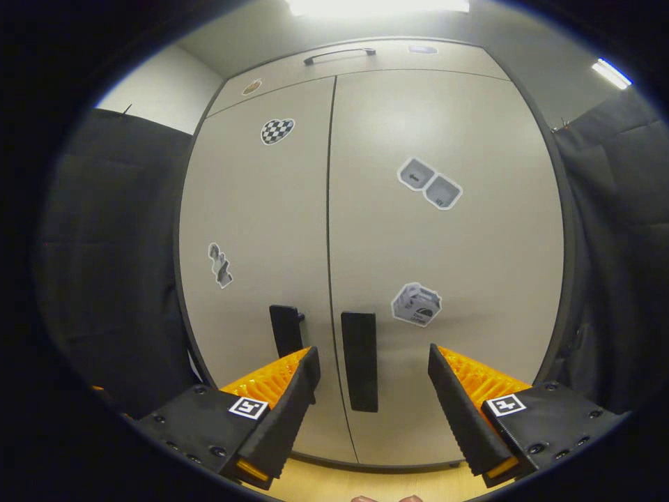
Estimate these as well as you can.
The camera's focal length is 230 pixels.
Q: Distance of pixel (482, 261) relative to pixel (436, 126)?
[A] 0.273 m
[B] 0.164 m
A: [B] 0.164 m
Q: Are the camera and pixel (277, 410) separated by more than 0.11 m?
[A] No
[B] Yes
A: [A] No
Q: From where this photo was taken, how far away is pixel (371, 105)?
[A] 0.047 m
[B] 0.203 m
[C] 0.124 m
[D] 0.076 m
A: [B] 0.203 m
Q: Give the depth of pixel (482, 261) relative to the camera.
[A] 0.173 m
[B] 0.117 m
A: [A] 0.173 m
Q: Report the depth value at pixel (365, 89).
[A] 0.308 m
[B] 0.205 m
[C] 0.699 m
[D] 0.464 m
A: [B] 0.205 m
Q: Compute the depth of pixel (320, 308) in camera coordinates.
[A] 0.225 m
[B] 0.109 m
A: [A] 0.225 m
